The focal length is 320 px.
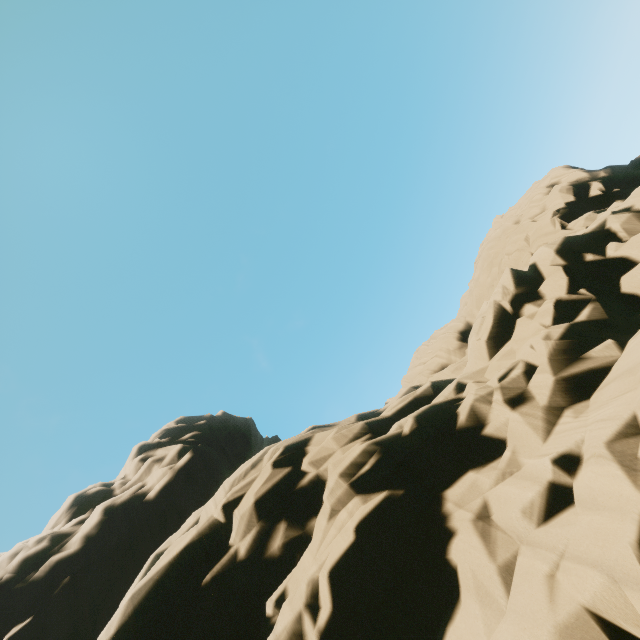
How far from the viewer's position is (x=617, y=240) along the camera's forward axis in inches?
517

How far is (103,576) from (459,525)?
27.4m

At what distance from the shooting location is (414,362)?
103 feet

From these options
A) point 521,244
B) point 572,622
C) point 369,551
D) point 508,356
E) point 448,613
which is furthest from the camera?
point 521,244

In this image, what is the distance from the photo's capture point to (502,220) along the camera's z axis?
30.1 meters

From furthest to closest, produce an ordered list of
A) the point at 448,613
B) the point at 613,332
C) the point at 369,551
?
the point at 613,332 → the point at 369,551 → the point at 448,613

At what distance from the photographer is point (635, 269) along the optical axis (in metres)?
11.6

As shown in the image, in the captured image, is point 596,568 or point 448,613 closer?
point 596,568

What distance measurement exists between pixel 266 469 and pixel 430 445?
684cm

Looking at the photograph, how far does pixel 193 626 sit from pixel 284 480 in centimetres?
482

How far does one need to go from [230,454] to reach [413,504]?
35.5 meters

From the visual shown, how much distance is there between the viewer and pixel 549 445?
8422mm

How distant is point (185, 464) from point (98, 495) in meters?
10.9

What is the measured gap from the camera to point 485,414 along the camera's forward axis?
10.4 meters

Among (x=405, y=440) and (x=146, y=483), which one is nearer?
(x=405, y=440)

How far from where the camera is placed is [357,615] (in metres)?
7.80

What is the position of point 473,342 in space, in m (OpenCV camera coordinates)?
(6.78, 0.99, 14.13)

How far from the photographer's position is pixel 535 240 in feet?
60.8

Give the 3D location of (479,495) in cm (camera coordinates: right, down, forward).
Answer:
(425, 468, 853)

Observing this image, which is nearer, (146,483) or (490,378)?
(490,378)

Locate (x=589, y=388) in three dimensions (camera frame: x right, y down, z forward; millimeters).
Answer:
(7942, 2019, 9430)

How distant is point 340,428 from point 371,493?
3.83 metres

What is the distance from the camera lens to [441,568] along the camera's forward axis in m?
7.82
